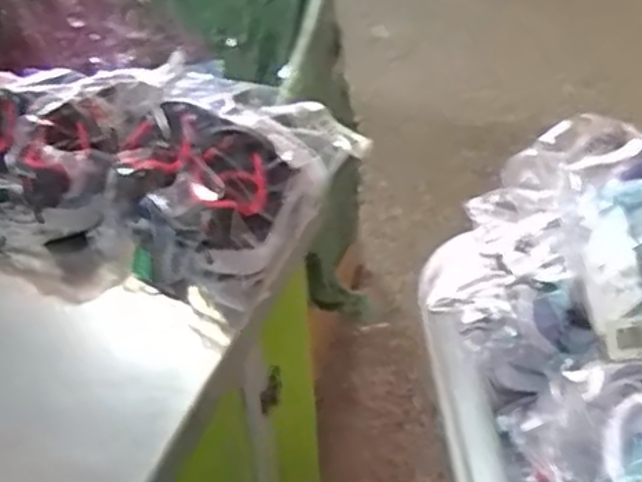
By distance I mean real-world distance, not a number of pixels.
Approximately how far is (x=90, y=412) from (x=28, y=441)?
45 mm

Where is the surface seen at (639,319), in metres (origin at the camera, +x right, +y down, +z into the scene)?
(0.200, 0.049, 0.521)

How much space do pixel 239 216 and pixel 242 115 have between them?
10.5 cm

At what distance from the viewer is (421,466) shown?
1.34 m

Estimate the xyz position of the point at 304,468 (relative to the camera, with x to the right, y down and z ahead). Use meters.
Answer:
(-0.020, 0.280, 1.012)

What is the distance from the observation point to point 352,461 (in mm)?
1370

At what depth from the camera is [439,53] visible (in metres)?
2.13

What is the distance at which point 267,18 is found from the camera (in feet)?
3.98

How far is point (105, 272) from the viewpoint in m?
0.69

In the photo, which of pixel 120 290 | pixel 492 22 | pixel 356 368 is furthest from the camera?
pixel 492 22

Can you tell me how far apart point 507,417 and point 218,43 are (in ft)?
2.66

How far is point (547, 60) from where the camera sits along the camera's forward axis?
2.15 metres

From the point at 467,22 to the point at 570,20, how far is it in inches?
10.58

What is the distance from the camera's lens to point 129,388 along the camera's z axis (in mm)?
599

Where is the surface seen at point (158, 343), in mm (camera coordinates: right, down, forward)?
(-123, 77, 625)

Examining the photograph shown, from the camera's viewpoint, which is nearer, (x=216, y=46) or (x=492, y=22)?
(x=216, y=46)

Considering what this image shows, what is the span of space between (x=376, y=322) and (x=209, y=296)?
0.93 meters

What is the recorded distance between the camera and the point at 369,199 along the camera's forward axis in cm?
176.3

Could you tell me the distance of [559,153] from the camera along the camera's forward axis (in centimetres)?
59.2

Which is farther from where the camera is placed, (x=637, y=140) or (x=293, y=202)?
(x=293, y=202)

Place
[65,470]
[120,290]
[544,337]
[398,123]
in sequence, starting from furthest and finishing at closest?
[398,123] > [120,290] > [544,337] > [65,470]

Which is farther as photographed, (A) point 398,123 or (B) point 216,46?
(A) point 398,123

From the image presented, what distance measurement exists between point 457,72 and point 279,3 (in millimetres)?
995
